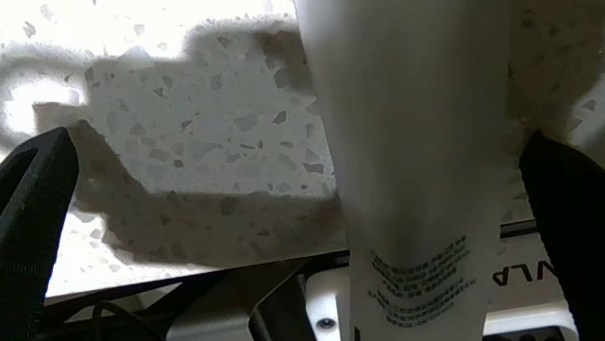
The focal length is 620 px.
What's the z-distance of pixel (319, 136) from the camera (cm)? 12.8
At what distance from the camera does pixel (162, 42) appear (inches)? 4.6
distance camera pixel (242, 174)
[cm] 13.4
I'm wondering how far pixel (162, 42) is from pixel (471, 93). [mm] 58
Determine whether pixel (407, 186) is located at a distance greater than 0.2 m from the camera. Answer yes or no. No.
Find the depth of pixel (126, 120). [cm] 12.7
